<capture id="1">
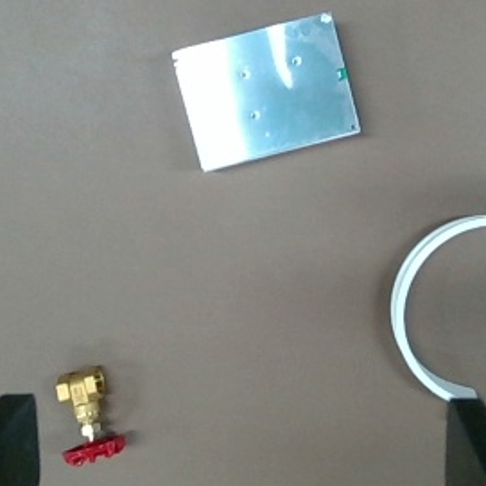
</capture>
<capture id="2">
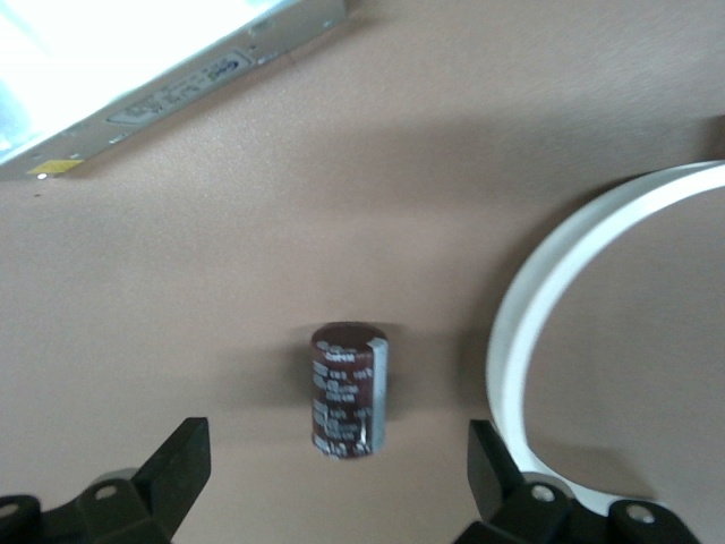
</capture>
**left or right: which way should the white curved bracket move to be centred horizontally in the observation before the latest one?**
left

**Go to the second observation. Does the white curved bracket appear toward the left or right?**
right

